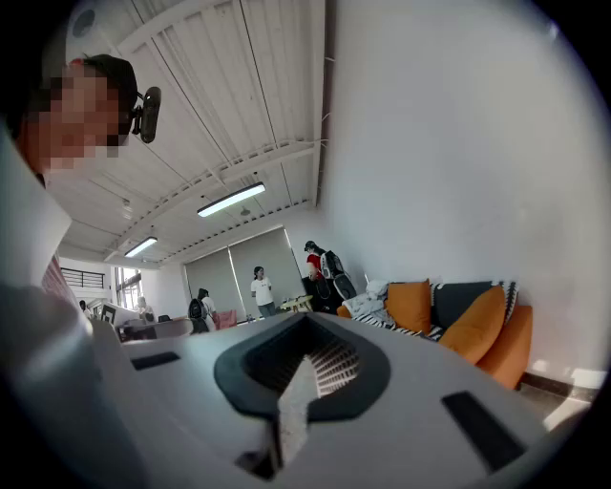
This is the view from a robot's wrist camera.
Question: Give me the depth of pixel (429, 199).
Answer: Roughly 28 inches.

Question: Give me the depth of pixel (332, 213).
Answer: Roughly 109 inches.

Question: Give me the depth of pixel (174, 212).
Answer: Roughly 82 inches.

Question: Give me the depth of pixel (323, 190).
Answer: Roughly 113 inches.

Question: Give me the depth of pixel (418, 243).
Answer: Roughly 36 inches.

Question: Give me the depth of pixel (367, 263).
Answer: Roughly 77 inches.

